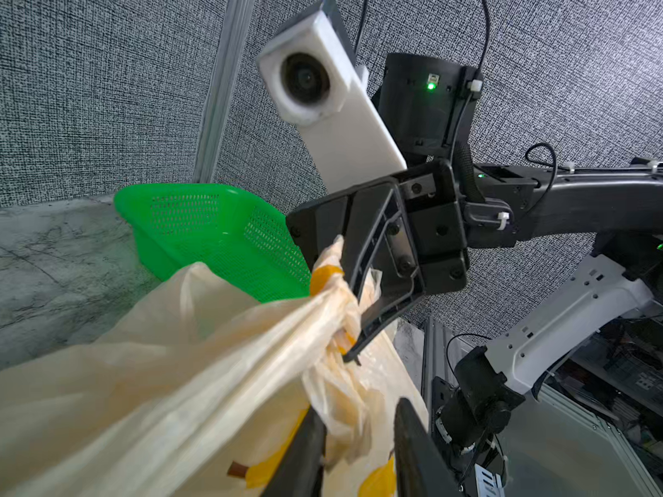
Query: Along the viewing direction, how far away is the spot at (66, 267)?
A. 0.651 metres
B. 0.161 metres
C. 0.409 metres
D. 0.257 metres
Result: C.
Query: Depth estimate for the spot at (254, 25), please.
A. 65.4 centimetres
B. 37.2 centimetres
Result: A.
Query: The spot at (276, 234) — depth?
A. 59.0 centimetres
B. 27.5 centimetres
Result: A.
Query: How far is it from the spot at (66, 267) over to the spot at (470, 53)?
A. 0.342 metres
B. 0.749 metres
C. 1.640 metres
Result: B.
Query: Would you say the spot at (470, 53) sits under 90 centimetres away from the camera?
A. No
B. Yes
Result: B.
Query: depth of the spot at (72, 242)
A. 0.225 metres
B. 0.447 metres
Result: B.
